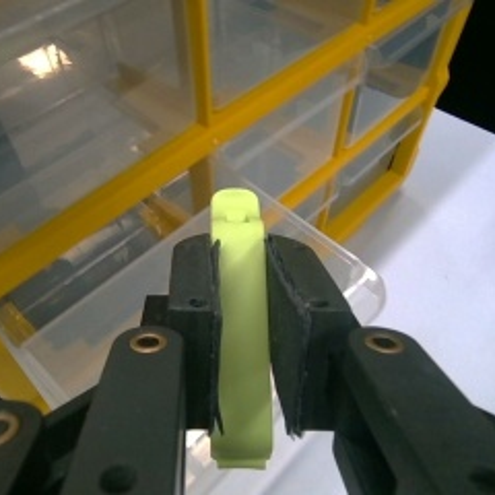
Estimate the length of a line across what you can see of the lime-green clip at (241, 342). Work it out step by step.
Real span: about 5.7 cm
Opposite edges: (241, 190), (241, 467)
Span in pixels = 467 - 190 = 277 px
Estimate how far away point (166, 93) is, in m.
0.18
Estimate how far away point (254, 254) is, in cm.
9.4
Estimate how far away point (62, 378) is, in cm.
16.0
